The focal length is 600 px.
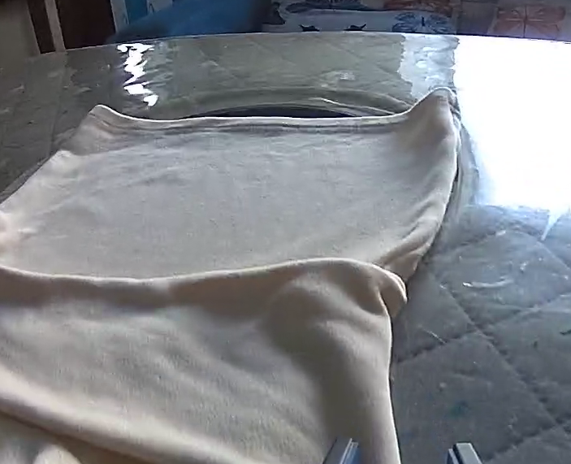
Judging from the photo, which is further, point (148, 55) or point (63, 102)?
point (148, 55)

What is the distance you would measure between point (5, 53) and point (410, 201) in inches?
132.29

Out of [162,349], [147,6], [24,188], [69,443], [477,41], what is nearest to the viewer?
[69,443]

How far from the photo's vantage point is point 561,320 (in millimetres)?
218

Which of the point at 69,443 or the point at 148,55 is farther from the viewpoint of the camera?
the point at 148,55

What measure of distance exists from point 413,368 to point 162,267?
13.9 cm

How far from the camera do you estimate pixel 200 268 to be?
11.37 inches

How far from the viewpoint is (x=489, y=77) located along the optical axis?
480mm

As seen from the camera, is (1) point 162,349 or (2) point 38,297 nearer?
(1) point 162,349

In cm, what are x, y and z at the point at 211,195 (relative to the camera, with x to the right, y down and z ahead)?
(-4.4, -2.2, 35.4)

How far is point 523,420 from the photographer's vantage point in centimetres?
18.0

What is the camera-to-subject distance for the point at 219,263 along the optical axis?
29.0 centimetres

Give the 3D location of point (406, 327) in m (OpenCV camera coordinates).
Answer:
(0.047, 0.037, 0.229)

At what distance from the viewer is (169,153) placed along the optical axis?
0.420 metres

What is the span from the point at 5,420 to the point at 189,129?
290mm

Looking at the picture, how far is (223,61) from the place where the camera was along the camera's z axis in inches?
24.30

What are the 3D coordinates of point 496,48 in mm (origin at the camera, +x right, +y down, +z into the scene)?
(202, -188, 557)

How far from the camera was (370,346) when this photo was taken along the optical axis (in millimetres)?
196

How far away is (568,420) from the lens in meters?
0.176

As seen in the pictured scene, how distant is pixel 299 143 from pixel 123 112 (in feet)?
0.685

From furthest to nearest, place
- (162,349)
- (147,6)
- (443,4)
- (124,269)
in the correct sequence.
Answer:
(147,6), (443,4), (124,269), (162,349)

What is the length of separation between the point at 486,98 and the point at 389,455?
34.3cm

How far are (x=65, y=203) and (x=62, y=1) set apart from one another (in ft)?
9.490
